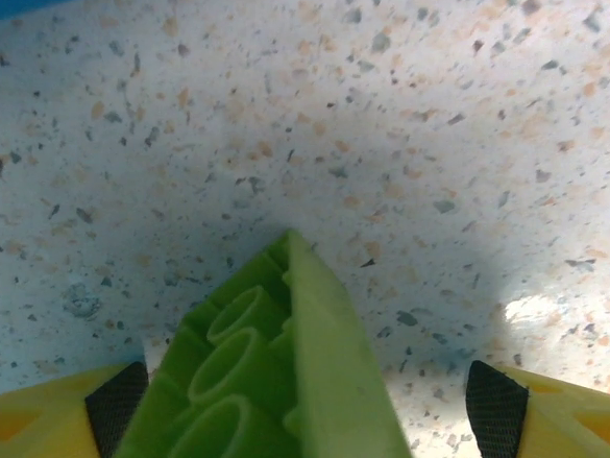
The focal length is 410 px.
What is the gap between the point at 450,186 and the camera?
0.09m

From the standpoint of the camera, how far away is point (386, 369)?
0.09 metres

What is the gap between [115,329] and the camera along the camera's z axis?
0.295 feet

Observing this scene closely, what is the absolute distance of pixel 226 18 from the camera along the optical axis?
76 millimetres

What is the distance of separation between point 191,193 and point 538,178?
7.2 cm

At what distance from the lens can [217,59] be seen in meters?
0.08

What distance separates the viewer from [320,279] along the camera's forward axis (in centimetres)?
8.1

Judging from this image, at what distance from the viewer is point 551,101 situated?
8.1 cm

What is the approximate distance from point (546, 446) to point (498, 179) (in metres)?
0.05

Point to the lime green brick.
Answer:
(283, 383)

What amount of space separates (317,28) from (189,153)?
0.04 m

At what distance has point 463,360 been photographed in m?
0.09

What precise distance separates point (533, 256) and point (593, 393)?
29 mm

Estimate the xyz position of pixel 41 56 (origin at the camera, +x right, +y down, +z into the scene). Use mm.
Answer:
(-50, -33, 77)

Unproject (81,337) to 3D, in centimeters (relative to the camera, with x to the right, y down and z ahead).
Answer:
(-5.0, 2.4, 9.0)
